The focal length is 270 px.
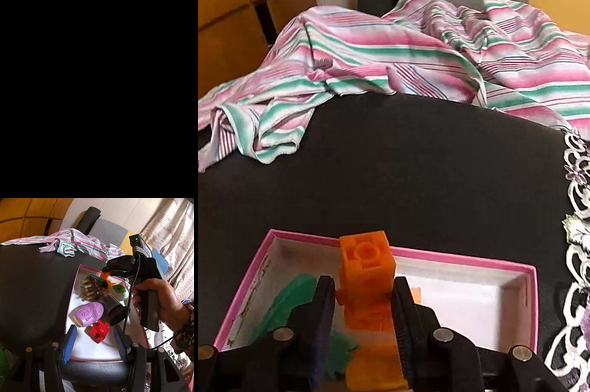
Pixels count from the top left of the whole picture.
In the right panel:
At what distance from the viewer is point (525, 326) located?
4.97 inches

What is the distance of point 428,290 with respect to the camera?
0.540 feet

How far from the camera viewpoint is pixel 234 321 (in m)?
0.14

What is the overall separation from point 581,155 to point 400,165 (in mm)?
202

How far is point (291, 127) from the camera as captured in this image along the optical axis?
0.29 meters

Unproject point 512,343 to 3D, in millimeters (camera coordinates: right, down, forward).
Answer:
(75, 87, 131)

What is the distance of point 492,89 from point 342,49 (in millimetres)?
261

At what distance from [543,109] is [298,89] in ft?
1.22

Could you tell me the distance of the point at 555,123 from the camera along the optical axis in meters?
0.34

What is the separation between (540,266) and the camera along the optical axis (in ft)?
0.54

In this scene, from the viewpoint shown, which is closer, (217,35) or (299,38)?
(299,38)

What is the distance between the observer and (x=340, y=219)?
21.4 centimetres

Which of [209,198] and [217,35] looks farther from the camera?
[217,35]

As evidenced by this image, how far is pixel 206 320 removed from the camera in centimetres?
15.9

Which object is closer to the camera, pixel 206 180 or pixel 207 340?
pixel 207 340

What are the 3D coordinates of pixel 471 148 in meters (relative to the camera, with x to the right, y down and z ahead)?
(0.077, -0.047, 0.252)

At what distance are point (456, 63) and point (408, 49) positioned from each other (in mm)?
86
